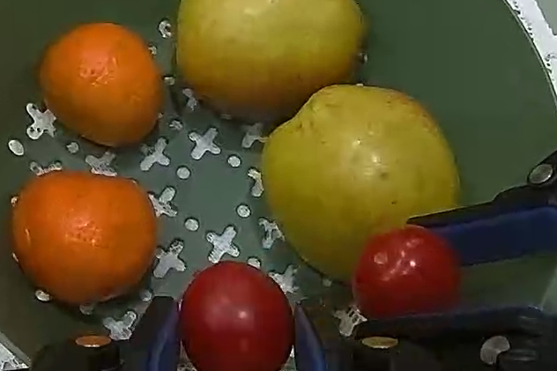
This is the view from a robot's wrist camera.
Input: If this image were shown on a transparent display and viewed from its back, is the yellow fruit seen at (360,162) to the right or left of the small orange seen at (100,83)?
(A) right
(B) left
Output: B
Input: Suppose the yellow fruit seen at (360,162) is centered in the frame; which way should the camera turn to center the small orange seen at (100,83) instead, left or right?
(A) left
(B) right
Output: A
Input: Suppose you tipped the photo onto its side so its top edge faced right. Which of the yellow fruit seen at (360,162) or the small orange seen at (100,83) would sit nearer the left edge?
(A) the small orange
(B) the yellow fruit
Output: B
